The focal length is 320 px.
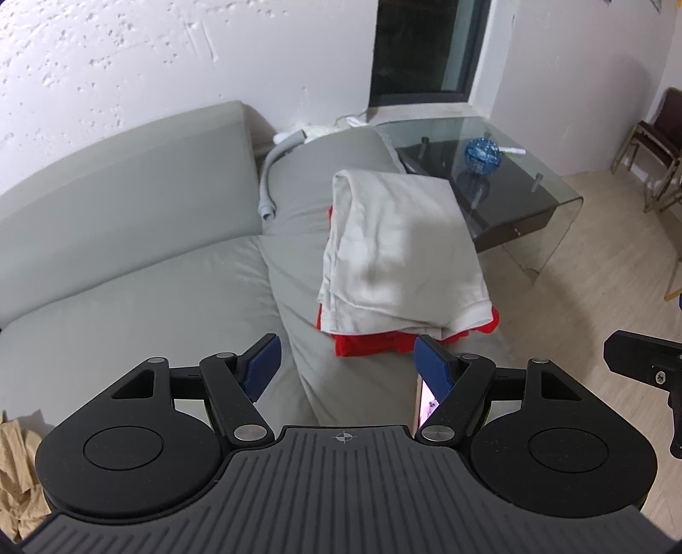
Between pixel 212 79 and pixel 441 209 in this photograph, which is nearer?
pixel 441 209

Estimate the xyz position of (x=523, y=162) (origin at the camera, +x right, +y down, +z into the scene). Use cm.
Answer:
(51.3, -30.9, 80.3)

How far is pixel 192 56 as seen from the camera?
1.649 ft

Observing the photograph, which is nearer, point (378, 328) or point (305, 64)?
point (378, 328)

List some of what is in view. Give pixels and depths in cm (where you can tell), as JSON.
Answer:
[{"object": "folded off-white garment", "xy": [400, 255], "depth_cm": 44.3}, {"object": "grey hose", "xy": [264, 182], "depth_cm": 65.2}, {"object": "folded red garment", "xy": [371, 343], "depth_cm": 42.6}, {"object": "grey sofa", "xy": [141, 272], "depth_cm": 57.3}, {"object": "tan cloth", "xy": [16, 460]}]

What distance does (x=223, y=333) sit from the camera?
49.0 cm

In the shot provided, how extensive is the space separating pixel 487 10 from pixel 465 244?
3.067 feet

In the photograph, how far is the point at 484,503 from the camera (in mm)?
40

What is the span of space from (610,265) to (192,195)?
167.1cm

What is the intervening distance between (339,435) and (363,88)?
0.843 metres

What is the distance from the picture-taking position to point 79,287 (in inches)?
20.90

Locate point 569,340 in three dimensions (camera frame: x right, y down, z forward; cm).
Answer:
(77.5, 25.6, 90.5)

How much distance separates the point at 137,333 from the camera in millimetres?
475

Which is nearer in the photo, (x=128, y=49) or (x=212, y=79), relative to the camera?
(x=128, y=49)

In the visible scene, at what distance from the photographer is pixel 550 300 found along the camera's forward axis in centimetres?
100.8

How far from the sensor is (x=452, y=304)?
0.395 metres

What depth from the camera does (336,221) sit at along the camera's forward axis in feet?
1.530

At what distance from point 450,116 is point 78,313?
1.207 metres
